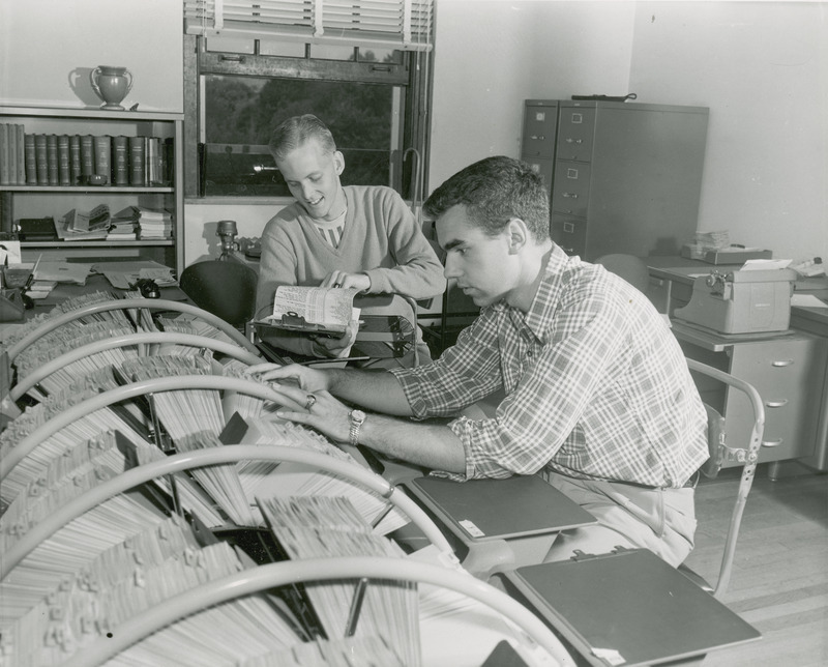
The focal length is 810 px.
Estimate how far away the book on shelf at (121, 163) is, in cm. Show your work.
Opposite edges: (120, 135), (121, 186)
Real span ≈ 29.1 cm
Span in the image = √((121 - 120)² + (186 - 135)²) = 51 px
Depth = focal length · real span / span in the image = 810 · 29.1 / 51 = 462.2 cm
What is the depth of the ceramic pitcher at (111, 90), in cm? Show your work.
Opposite edges: (112, 66), (112, 109)
Real span ≈ 24.3 cm
Span in the image = 109 - 66 = 43 px
Depth = focal length · real span / span in the image = 810 · 24.3 / 43 = 457.7 cm
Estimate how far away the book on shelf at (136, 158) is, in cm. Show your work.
Opposite edges: (136, 136), (136, 186)
Real span ≈ 29.0 cm
Span in the image = 186 - 136 = 50 px
Depth = focal length · real span / span in the image = 810 · 29.0 / 50 = 469.8 cm
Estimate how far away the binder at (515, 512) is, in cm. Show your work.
Opposite edges: (414, 480), (595, 520)
Real span ≈ 29.1 cm
Span in the image = √((595 - 414)² + (520 - 480)²) = 185 px
Depth = focal length · real span / span in the image = 810 · 29.1 / 185 = 127.4 cm
